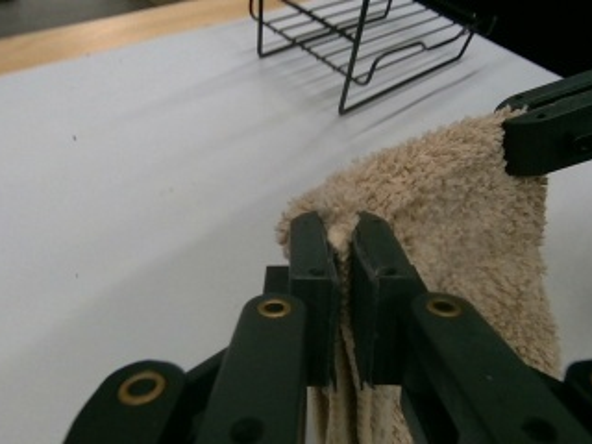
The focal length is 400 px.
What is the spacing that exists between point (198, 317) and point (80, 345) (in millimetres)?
55

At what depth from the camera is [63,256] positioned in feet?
0.71

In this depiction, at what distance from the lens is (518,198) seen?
156 mm

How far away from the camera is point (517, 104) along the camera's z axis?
0.505 feet

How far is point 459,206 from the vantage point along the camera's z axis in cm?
14.2

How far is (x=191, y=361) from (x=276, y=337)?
5.66 inches

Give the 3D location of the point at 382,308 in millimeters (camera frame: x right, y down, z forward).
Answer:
(16, 16, 74)

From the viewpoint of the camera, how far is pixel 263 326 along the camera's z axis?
0.212 ft

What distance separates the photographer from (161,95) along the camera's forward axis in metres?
0.32

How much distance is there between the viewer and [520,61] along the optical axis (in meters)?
0.45

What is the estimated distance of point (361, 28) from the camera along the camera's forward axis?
277 millimetres

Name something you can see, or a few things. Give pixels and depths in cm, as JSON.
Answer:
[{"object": "towel", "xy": [459, 211], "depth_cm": 14.2}]

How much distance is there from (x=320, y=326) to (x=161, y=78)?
0.32m

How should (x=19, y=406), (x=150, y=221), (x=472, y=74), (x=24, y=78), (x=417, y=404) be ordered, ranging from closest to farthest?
(x=417, y=404) → (x=19, y=406) → (x=150, y=221) → (x=24, y=78) → (x=472, y=74)

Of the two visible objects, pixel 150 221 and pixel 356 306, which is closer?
pixel 356 306

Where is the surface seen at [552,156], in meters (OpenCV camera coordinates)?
(0.092, -0.024, 0.144)

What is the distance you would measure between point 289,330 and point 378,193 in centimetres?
6.4

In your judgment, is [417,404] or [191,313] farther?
[191,313]
